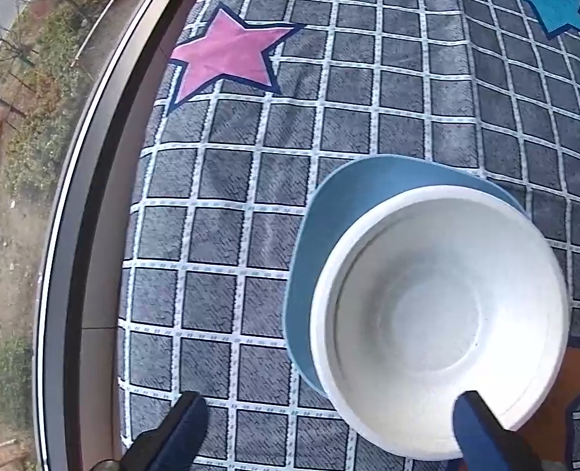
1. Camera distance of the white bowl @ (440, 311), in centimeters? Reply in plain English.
Relative to the camera, the white bowl @ (440, 311) sits at a depth of 19.4 cm.
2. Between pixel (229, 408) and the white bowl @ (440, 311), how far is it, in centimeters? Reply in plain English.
The vector from the white bowl @ (440, 311) to pixel (229, 408) has a length of 14.6 cm.
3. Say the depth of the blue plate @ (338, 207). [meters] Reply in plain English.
From the lens, the blue plate @ (338, 207) is about 0.203 m away.
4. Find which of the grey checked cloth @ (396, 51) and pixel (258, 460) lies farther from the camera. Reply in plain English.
Between the grey checked cloth @ (396, 51) and pixel (258, 460), the greater distance from the camera belongs to the grey checked cloth @ (396, 51).
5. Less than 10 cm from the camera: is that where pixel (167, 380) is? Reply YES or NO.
NO
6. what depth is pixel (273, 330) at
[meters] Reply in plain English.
Looking through the camera, pixel (273, 330) is about 0.216 m away.
